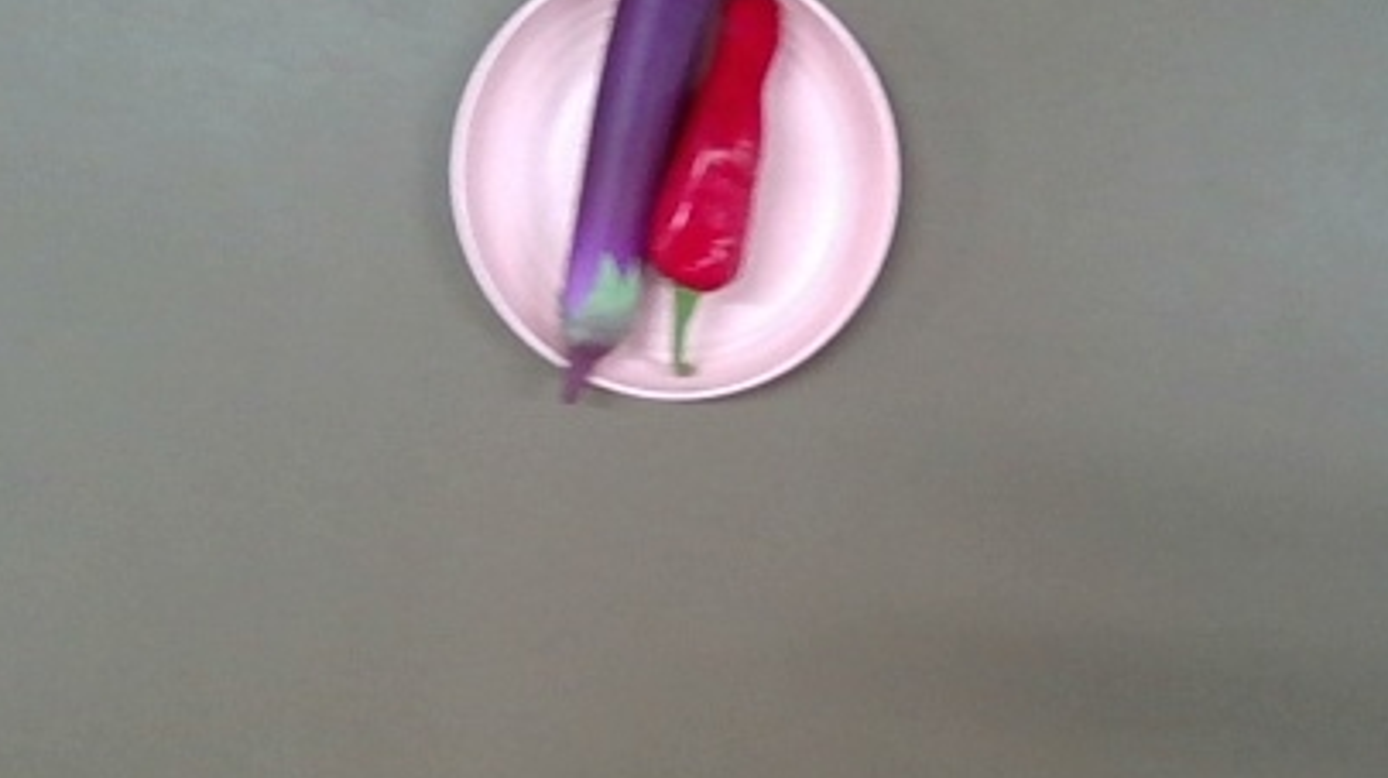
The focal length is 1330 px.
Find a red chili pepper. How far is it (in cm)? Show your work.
Pixel: (700, 224)
Edges: (668, 170), (752, 186)
Apparent span = sqrt((752 - 668)**2 + (186 - 170)**2) = 86 px
True span ~ 3.6 cm
Depth = focal length * true span / apparent span = 1330 * 3.6 / 86 = 55.7 cm
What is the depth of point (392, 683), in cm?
65.4
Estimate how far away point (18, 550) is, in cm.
63.9
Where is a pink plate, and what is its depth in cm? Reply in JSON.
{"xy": [831, 186], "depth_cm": 61.0}
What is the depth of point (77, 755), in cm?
65.7
